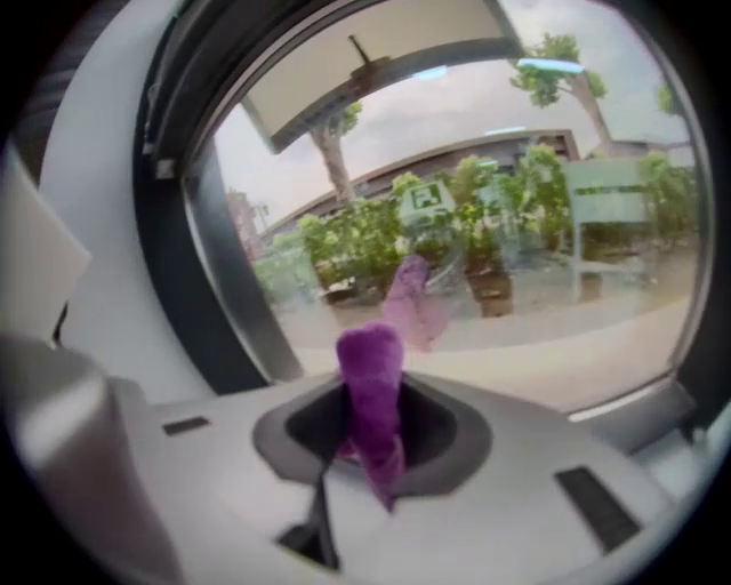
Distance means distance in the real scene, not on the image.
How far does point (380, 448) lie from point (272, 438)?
7.1 centimetres

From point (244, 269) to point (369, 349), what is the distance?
1.584ft

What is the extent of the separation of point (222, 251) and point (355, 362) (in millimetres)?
461

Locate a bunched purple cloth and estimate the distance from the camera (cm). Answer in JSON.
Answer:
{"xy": [370, 383], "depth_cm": 8.4}

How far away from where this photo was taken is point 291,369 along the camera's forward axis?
49.6 cm

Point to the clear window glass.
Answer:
[537, 267]

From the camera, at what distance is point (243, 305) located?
385 mm

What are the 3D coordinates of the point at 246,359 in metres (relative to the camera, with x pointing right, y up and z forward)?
(-0.306, -0.176, 0.358)

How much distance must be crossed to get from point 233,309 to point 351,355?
16.14 inches

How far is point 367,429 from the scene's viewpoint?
8.1 cm

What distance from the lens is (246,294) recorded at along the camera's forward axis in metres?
0.402

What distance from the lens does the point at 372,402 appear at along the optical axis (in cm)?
8.3

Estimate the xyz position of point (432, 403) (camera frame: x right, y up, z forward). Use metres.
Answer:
(0.028, -0.051, 0.065)

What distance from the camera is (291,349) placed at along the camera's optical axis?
0.530 metres

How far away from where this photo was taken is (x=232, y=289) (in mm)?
361

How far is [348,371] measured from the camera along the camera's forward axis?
0.288 ft
